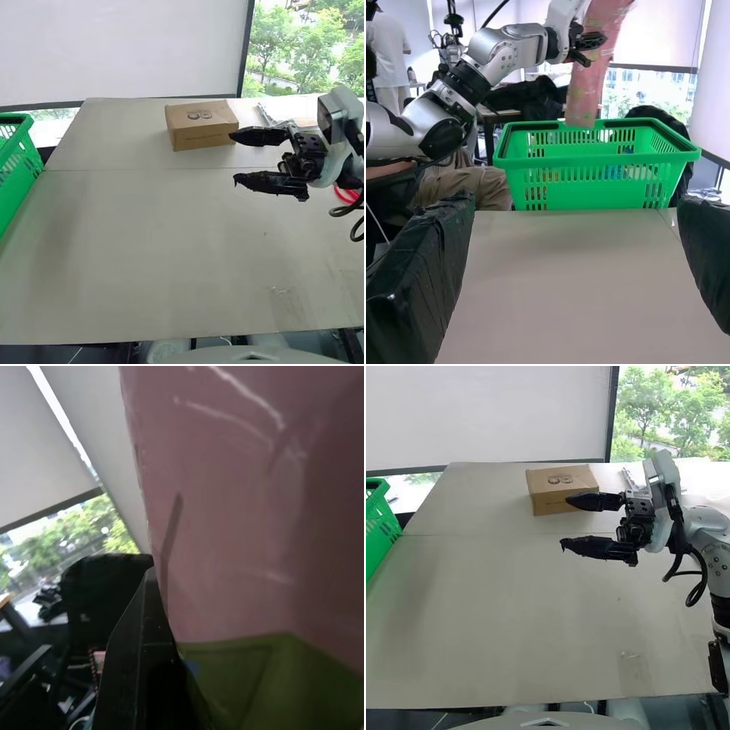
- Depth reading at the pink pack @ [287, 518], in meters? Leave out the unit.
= 0.052
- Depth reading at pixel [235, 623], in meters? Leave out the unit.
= 0.061
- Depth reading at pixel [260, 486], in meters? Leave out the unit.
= 0.052
